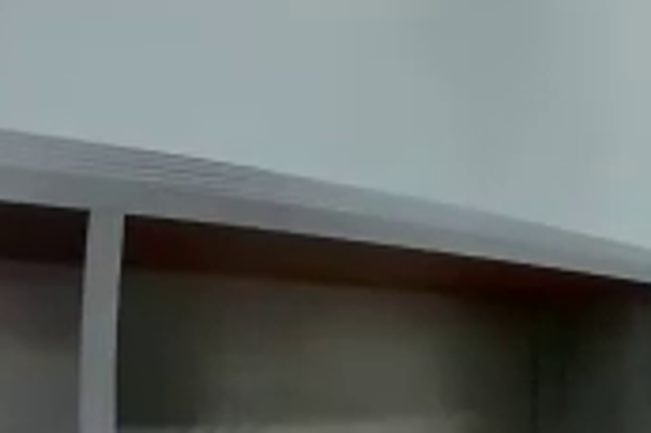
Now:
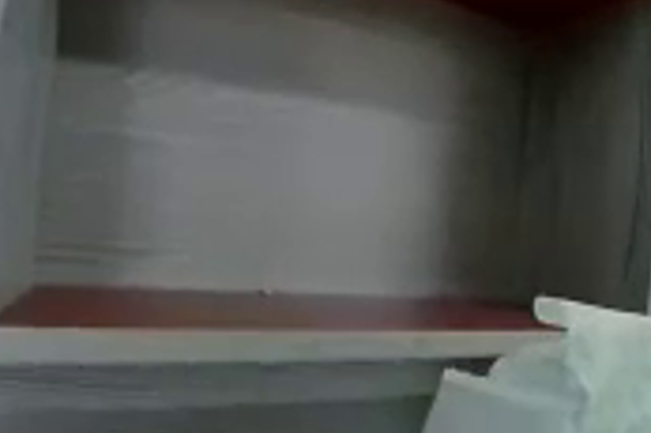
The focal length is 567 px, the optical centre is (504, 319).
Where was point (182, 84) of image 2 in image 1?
out of view
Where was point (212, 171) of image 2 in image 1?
out of view
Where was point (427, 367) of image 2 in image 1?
out of view
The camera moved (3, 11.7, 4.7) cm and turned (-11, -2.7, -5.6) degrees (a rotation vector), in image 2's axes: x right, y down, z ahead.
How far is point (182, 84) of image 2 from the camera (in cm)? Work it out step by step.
In image 1: out of view, so can't triangulate
Estimated depth ≈ 26.7 cm
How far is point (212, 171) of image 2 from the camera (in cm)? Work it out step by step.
In image 1: out of view, so can't triangulate
Estimated depth ≈ 28.4 cm
